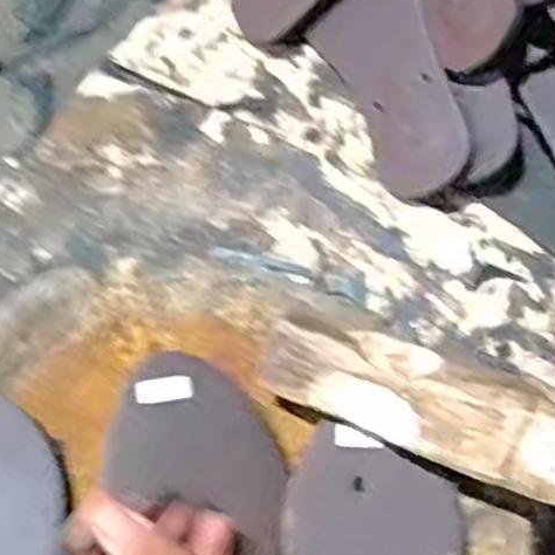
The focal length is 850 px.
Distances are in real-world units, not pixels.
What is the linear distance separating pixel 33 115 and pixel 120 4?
0.11 metres

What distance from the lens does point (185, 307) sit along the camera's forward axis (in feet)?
1.72

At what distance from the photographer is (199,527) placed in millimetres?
423

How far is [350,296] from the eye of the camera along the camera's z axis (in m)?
0.59

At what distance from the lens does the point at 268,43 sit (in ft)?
2.15

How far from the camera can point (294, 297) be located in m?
0.52

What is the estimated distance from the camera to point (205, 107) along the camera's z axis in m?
0.65

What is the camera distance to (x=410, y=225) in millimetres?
598

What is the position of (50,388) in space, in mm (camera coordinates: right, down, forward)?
(-128, 65, 515)

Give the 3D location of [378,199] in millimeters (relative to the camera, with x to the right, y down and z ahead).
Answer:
(73, -55, 606)

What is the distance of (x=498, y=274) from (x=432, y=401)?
179 mm

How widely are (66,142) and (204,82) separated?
0.11m

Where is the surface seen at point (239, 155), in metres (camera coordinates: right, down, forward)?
(-0.024, -0.086, 0.621)

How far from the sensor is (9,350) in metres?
0.52

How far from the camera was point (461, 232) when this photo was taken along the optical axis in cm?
59.1

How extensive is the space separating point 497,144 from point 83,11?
0.34 metres
